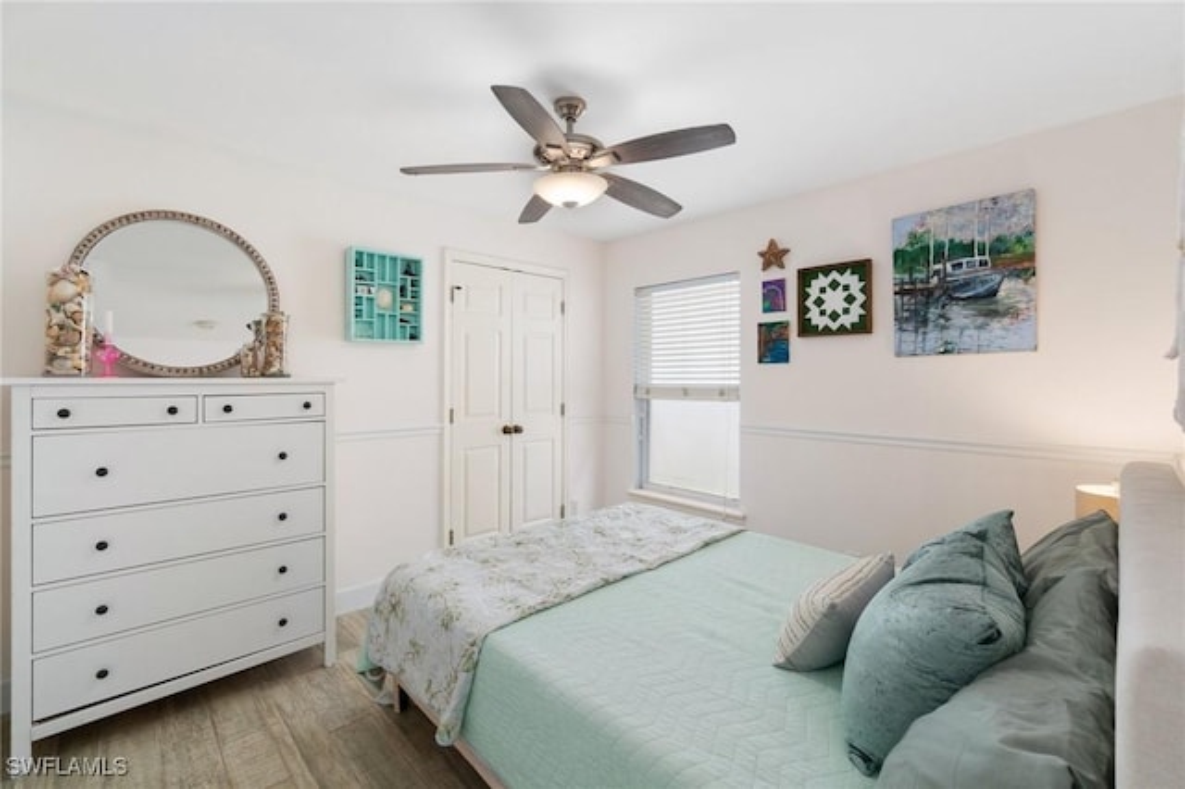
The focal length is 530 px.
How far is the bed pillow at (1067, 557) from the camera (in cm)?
138.3
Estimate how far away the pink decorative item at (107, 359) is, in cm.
226.0
